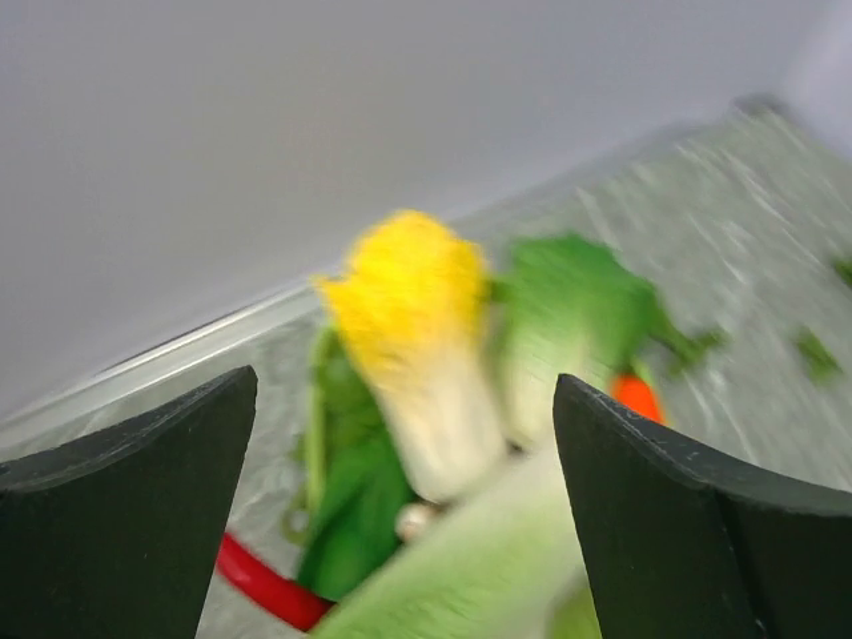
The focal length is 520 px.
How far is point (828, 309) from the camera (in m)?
0.553
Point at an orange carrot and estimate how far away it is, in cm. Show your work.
Position in the image: (631, 392)
Edges: (617, 382), (660, 410)
Size in pixels = √((660 - 617)² + (410 - 382)²) = 51 px
True size ≈ 3.9 cm
Depth = focal length · true size / size in pixels = 520 · 3.9 / 51 = 39.8 cm
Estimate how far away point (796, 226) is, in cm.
61.1
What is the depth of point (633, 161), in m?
0.672
